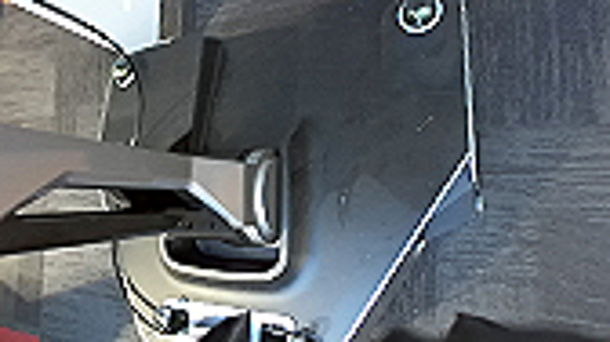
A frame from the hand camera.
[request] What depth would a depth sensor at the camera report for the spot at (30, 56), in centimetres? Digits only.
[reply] 116.3
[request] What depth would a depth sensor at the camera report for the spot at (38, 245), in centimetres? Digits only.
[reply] 19.2
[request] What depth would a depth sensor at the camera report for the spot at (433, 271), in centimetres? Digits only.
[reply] 63.4
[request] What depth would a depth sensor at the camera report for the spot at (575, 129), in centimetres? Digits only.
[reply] 57.0
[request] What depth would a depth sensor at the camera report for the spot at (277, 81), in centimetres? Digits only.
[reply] 53.2
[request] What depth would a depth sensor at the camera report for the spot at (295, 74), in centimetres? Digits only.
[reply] 52.2
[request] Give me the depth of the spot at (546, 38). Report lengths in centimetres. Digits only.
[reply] 59.7
